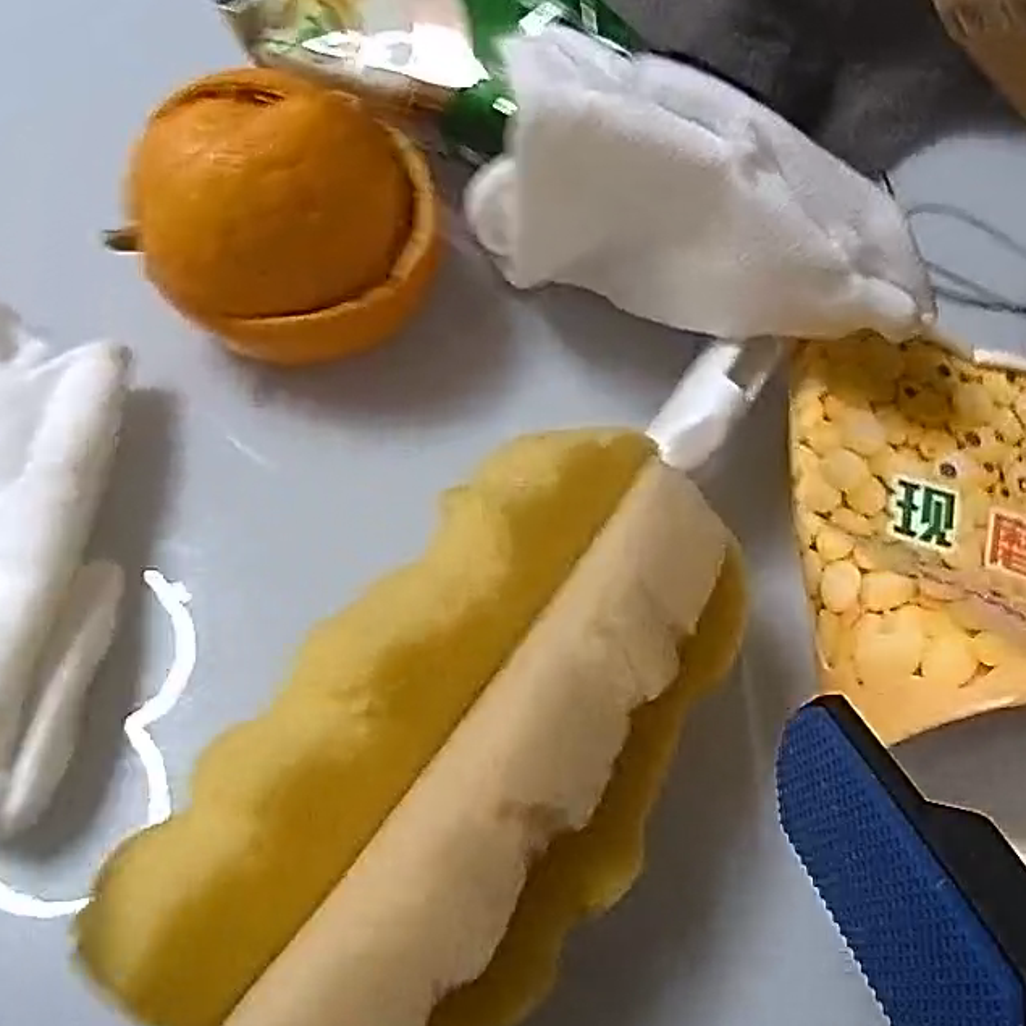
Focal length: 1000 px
Which of the two gets the larger horizontal pixel coordinate, the green snack packet at pixel <424, 28> or the white rag at pixel <698, 206>?
the white rag
If the green snack packet at pixel <424, 28> and the yellow sponge duster at pixel <456, 771> swapped places, would the green snack packet at pixel <424, 28> end up closer to the camera than it is now?
yes
Which has less clearance from the photo's bottom edge, the white rag at pixel <698, 206> or the green snack packet at pixel <424, 28>?
the white rag
Asked which side of the white rag at pixel <698, 206> the orange peel at pixel <278, 222> is on, which answer would be a lie, left or right?
right
Should a centred tool travel towards or away from the right side of the frame to grab the orange peel at pixel <278, 222>?
away from
